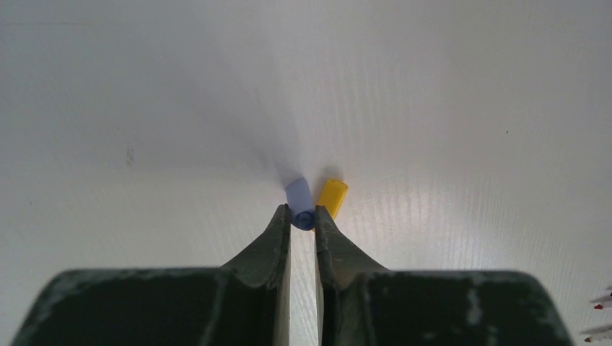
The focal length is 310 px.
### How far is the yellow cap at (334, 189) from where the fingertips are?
Approximately 2.4 cm.

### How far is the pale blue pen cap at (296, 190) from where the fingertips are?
Approximately 1.5 cm.

